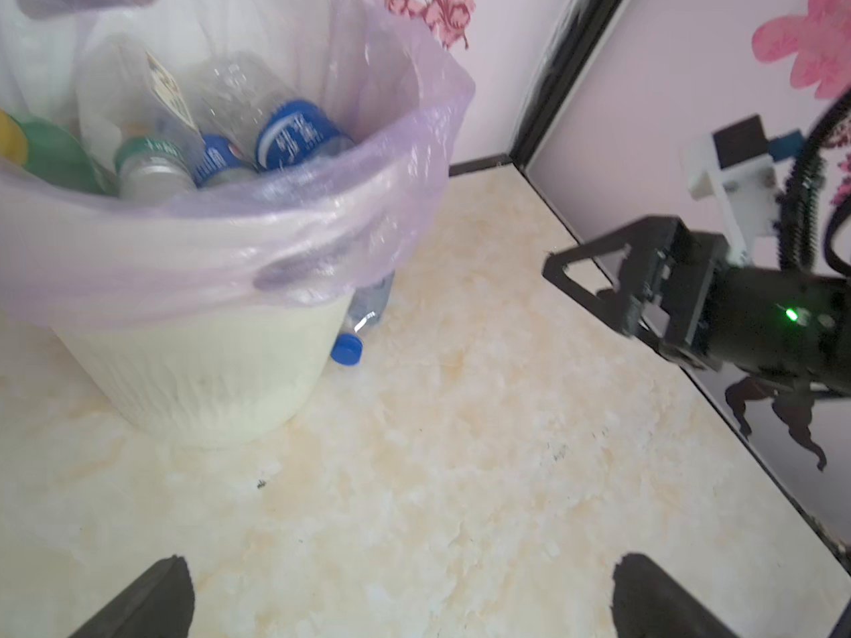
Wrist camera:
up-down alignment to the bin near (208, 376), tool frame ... 0.066 metres down
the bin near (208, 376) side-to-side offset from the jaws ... 0.118 metres to the left
